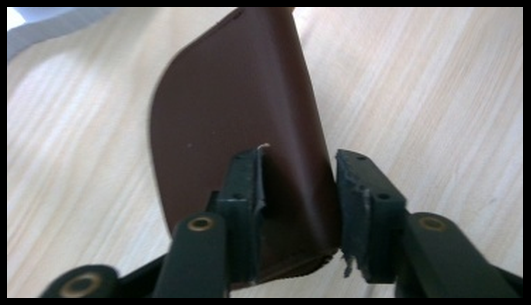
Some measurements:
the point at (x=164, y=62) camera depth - 0.182 m.
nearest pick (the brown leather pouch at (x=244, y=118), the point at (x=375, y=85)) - The brown leather pouch at (x=244, y=118).
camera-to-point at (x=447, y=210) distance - 0.150 m.
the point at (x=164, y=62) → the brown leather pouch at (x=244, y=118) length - 0.097 m.
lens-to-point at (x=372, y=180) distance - 0.081 m.
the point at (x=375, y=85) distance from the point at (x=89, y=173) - 0.167 m.
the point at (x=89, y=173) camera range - 0.175 m.
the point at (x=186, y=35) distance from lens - 0.183 m.
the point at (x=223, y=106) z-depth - 0.122 m.
